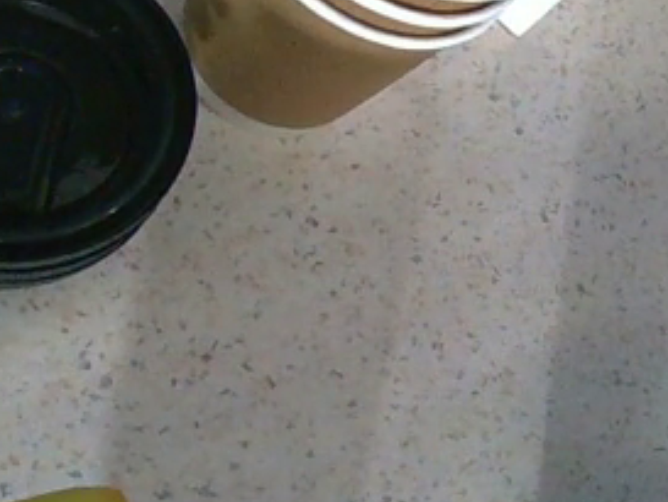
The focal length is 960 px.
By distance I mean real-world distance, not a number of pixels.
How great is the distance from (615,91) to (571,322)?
115 millimetres

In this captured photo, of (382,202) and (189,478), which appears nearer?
(189,478)

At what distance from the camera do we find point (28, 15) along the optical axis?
0.900 feet

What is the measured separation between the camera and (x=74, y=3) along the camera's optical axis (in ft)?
0.899

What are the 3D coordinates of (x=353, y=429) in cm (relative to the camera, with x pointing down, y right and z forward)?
(5.6, 0.7, 30.9)

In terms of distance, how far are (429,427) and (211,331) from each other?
0.078 meters

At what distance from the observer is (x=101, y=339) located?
11.36 inches

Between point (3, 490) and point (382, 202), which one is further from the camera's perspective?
point (382, 202)

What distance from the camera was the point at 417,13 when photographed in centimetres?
23.8

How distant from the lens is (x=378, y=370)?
1.046ft

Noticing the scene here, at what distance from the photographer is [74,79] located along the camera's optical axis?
27.7 centimetres

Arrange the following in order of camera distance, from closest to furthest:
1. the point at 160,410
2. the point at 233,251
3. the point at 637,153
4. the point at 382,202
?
the point at 160,410 → the point at 233,251 → the point at 382,202 → the point at 637,153

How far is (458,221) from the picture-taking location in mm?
351

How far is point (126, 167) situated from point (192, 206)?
4.3 cm

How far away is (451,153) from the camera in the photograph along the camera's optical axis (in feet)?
1.180

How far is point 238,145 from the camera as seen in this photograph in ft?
1.068

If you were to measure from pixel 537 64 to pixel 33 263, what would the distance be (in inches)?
8.94

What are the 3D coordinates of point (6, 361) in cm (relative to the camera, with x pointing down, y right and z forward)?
(2.9, -8.6, 27.7)

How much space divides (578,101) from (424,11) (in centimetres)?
17.7

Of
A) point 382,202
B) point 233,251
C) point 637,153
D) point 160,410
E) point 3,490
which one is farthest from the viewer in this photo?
point 637,153

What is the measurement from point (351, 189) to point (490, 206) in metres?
0.057

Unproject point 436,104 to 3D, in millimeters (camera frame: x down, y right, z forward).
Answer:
(-57, 40, 364)

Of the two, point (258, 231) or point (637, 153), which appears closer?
point (258, 231)
